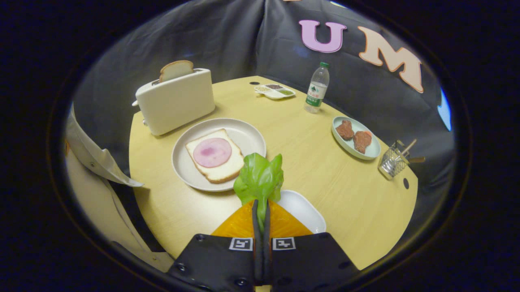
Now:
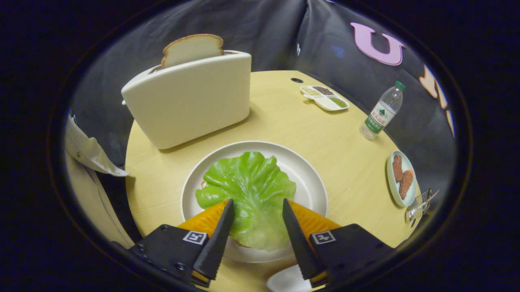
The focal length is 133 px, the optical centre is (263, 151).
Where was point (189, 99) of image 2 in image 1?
[177, 99]
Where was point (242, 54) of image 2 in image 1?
[205, 70]
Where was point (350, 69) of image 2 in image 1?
[299, 65]
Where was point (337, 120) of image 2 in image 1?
[284, 104]
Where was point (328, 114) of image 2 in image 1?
[277, 102]
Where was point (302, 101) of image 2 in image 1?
[255, 96]
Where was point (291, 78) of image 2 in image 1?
[250, 82]
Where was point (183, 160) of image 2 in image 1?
[174, 140]
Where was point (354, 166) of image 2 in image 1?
[297, 130]
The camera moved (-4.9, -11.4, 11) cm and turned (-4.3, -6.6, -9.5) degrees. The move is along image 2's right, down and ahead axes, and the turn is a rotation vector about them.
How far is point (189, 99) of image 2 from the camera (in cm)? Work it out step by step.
Same point in image 1: (177, 99)
Lens distortion: too large to triangulate
Depth ≈ 15.7 cm
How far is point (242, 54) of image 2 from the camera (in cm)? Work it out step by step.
Same point in image 1: (205, 70)
Lens distortion: too large to triangulate
Depth ≈ 14.4 cm
